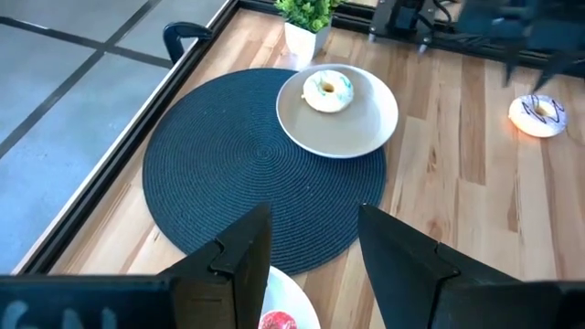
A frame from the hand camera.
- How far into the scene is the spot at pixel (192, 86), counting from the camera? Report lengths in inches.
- 21.8 in
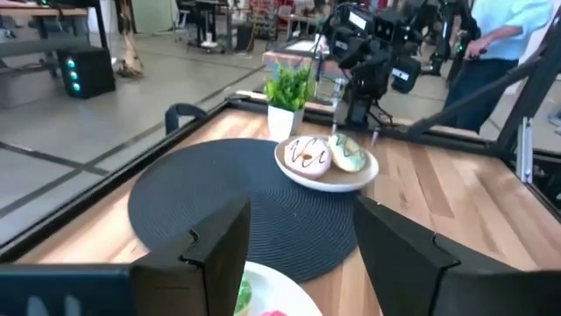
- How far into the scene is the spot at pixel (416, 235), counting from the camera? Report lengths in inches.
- 2.9 in
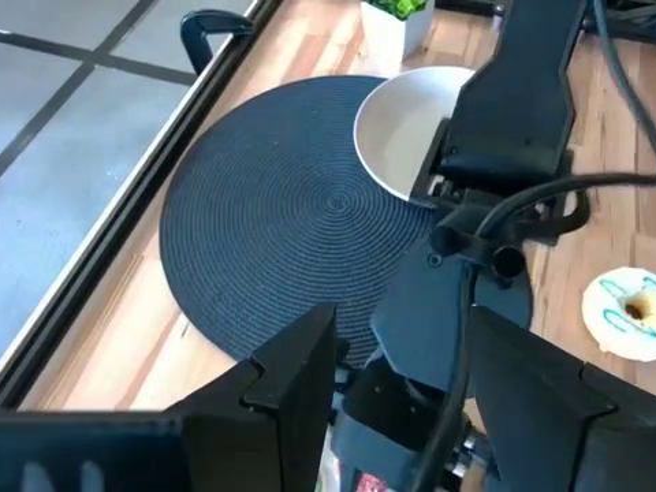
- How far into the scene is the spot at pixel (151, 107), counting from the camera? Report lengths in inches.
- 71.8 in
